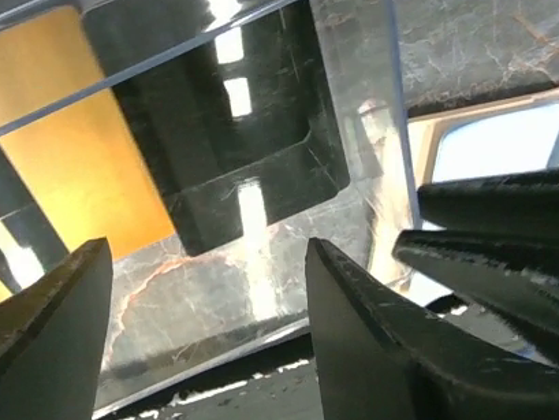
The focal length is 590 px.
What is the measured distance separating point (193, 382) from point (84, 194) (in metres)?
0.127

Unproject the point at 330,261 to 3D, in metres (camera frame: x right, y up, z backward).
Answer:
(0.010, -0.011, -0.125)

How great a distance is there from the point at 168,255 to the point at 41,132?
2.84 inches

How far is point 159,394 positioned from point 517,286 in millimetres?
183

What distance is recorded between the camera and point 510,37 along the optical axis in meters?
0.217

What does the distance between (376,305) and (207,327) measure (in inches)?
6.37

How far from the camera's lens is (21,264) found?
0.191 metres

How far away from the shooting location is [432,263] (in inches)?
5.98

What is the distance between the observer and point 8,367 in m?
0.072

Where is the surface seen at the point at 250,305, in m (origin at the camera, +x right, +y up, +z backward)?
(-0.013, -0.040, -0.254)

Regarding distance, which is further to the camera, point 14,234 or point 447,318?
point 447,318

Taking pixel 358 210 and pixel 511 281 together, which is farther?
pixel 358 210

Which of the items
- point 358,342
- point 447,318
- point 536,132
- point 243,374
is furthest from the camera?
point 447,318

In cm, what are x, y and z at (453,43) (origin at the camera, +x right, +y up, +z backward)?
(5.9, 5.8, -20.9)

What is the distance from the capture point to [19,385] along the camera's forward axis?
0.244 feet

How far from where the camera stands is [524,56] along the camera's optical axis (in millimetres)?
225

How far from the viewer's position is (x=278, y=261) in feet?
0.799

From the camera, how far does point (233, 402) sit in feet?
0.955

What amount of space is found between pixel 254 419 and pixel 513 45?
0.689ft

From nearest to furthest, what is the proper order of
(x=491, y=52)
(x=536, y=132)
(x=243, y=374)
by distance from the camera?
(x=491, y=52) → (x=536, y=132) → (x=243, y=374)

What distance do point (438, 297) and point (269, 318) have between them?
83 millimetres

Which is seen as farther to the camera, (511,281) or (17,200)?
(17,200)

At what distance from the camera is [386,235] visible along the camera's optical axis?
254 mm
